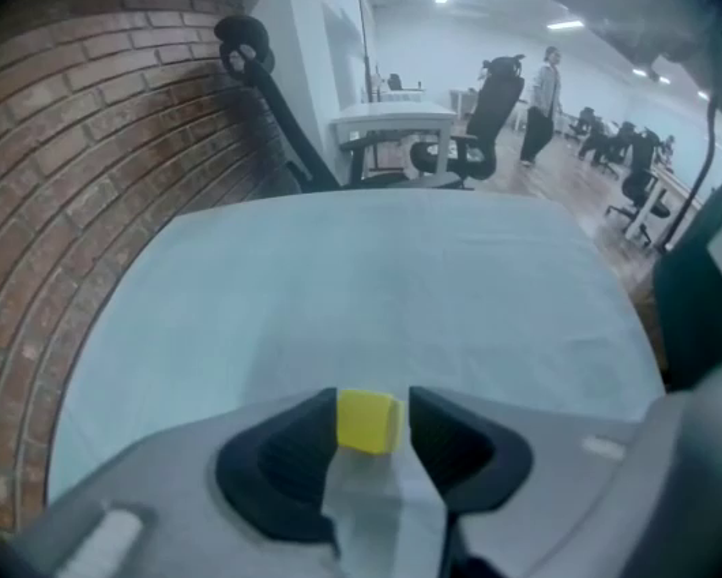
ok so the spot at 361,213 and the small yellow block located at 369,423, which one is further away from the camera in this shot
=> The spot at 361,213.
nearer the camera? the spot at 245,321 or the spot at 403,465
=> The spot at 403,465.
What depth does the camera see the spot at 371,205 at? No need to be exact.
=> 28 centimetres.
